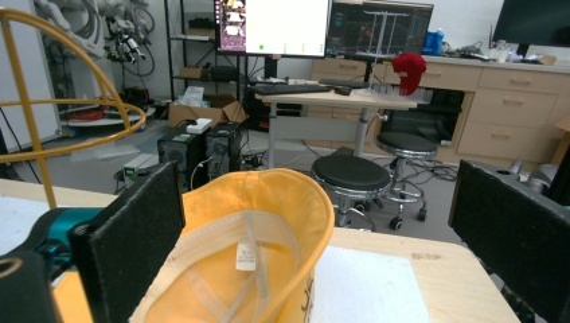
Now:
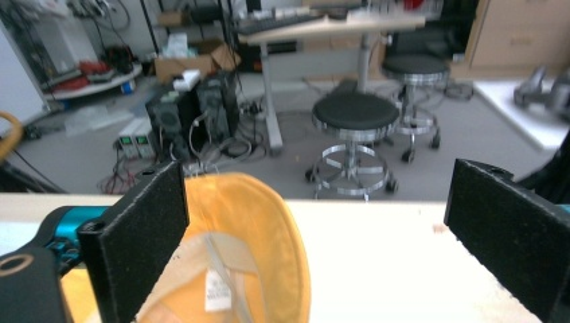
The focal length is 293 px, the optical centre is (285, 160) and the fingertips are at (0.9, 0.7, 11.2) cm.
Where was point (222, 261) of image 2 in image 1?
[253, 234]
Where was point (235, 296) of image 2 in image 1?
[259, 263]
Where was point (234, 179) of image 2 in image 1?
[275, 171]
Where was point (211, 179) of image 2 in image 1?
[254, 173]
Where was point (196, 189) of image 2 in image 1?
[241, 178]
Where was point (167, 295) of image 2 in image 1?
[201, 259]
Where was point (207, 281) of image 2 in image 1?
[238, 250]
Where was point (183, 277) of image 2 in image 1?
[219, 245]
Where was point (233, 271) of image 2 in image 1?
[259, 244]
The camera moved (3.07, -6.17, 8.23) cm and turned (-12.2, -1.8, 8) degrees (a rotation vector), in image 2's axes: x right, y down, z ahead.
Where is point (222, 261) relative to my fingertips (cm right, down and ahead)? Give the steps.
Same point in image 1: (253, 234)
Lens distortion: small
Without the rotation = (253, 234) rotated by (12.2, 1.8, -8) degrees = (269, 173)
Shift in y = 173 − 261 = -88 px
Pixels from centre = 173 − 160 = 13 px
Depth = (focal length × move down − pixels from centre × move ahead) / shift = (293 × (-6.17) − 13 × 8.23) / (-88) = (-1807.81 − 106.99) / (-88) = -1914.8 / (-88) = 21.8 cm
Right of the camera = (x − centre x) × depth / focal length = (222 − 285) × 21.8 / 293 = -4.7 cm
Down from the camera = (y − centre y) × depth / focal length = (261 − 160) × 21.8 / 293 = 7.5 cm
Offset = (right, down, depth) − fingertips = (-4.7, 7.5, 21.8) − (0.9, 0.7, 11.2) = (-5.6, 6.8, 10.6) cm
Between the fingers? no
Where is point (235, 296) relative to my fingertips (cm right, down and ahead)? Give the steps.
Same point in image 1: (259, 263)
Lens distortion: small
Without the rotation = (259, 263) rotated by (12.2, 1.8, -8) degrees = (279, 199)
Shift in y = 199 − 296 = -97 px
Pixels from centre = 199 − 160 = 39 px
Depth = (focal length × move down − pixels from centre × move ahead) / shift = (293 × (-6.17) − 39 × 8.23) / (-97) = (-1807.81 − 320.97) / (-97) = -2128.78 / (-97) = 21.9 cm
Right of the camera = (x − centre x) × depth / focal length = (235 − 285) × 21.9 / 293 = -3.7 cm
Down from the camera = (y − centre y) × depth / focal length = (296 − 160) × 21.9 / 293 = 10.2 cm
Offset = (right, down, depth) − fingertips = (-3.7, 10.2, 21.9) − (0.9, 0.7, 11.2) = (-4.6, 9.5, 10.7) cm
Between the fingers? no
